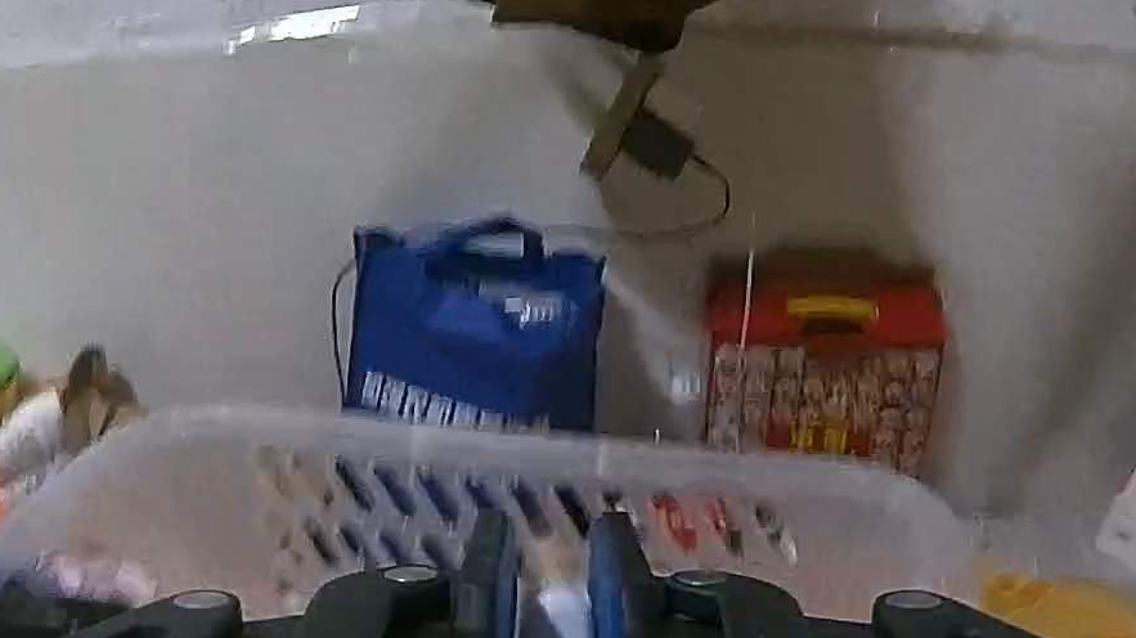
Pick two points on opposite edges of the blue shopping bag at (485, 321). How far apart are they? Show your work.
Actual span ≈ 24.7 cm
Edge pixels: (352, 312), (598, 330)
Span in the image = √((598 - 352)² + (330 - 312)²) = 247 px
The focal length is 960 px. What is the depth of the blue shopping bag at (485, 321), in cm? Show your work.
Distance from the camera = focal length · actual span / span in the image = 960 · 24.7 / 247 = 96.0 cm
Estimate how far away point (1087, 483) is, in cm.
109.8
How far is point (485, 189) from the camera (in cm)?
100.9
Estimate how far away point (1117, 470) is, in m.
1.091
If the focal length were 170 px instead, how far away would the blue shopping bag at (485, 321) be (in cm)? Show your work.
Distance from the camera = focal length · actual span / span in the image = 170 · 24.7 / 247 = 17.0 cm
